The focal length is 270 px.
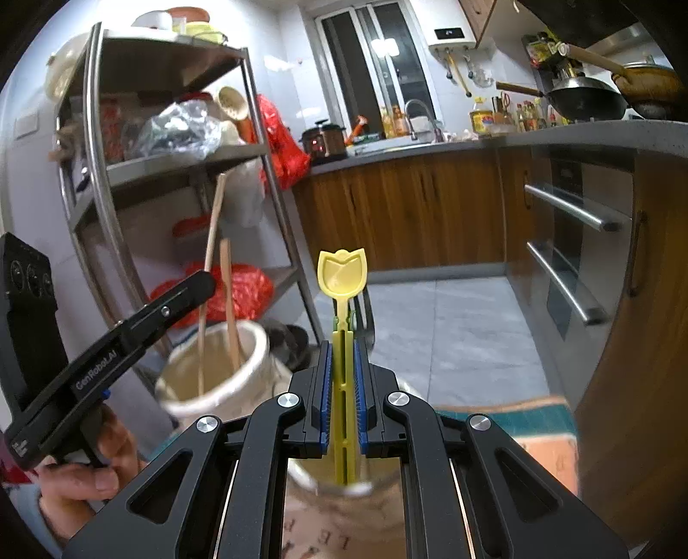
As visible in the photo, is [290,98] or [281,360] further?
[290,98]

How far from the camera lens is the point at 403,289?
1.541 meters

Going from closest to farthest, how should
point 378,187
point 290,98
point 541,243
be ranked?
point 541,243
point 378,187
point 290,98

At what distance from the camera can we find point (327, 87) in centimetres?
162.3

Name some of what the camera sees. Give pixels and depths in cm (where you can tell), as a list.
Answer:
- oven [572,240]
- yellow plastic spoon [341,275]: 12.9 cm
- chopstick [213,224]
- patterned cloth [529,425]: 17.8 cm
- steel shelf rack [142,163]: 35.4 cm
- metal fork [368,310]

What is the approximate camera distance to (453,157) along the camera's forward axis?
1.174 metres

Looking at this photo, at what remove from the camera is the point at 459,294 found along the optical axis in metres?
1.342

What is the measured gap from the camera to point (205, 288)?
15.0 centimetres

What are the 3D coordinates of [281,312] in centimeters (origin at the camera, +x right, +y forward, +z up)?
(-33.7, 138.8, -15.0)

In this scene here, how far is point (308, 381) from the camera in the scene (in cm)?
9.4

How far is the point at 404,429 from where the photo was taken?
0.230 feet

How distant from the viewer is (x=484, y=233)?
51.30 inches

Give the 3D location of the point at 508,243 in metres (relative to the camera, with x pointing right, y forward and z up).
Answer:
(0.884, 1.216, 0.222)

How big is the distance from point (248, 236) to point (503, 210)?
1319 mm

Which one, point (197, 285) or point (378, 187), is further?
point (378, 187)

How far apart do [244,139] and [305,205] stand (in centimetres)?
60.5

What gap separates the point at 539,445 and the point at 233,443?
0.242m

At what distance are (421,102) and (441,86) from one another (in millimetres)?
210
